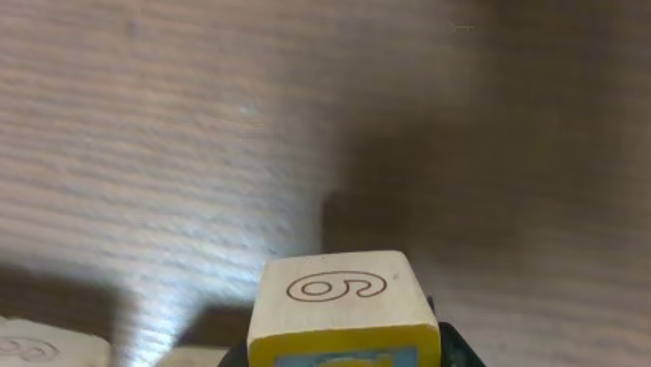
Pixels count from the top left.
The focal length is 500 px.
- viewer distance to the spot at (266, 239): 134 mm
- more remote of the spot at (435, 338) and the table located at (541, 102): the table located at (541, 102)
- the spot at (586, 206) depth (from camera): 128 mm
